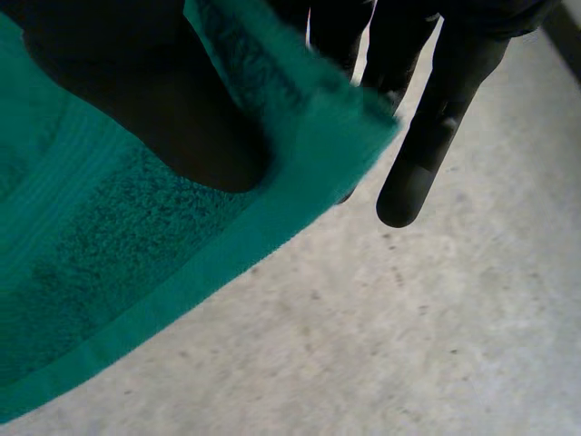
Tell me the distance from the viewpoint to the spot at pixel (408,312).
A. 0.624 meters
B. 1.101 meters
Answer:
A
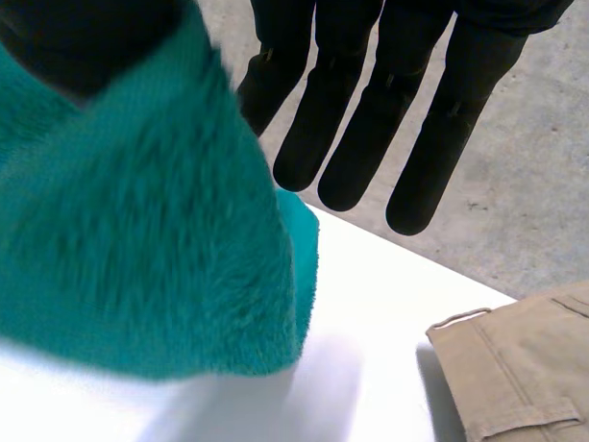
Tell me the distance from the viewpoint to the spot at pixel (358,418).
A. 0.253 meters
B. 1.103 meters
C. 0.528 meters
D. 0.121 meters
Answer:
A
